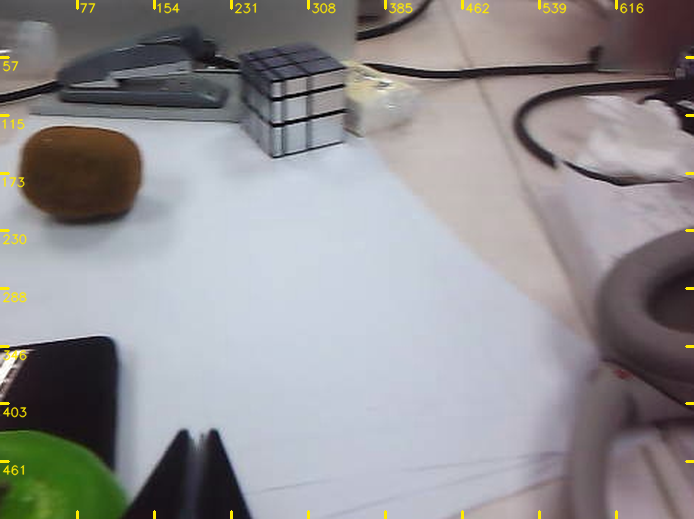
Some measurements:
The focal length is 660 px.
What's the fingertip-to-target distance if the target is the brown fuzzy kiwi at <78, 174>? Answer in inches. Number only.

11.4

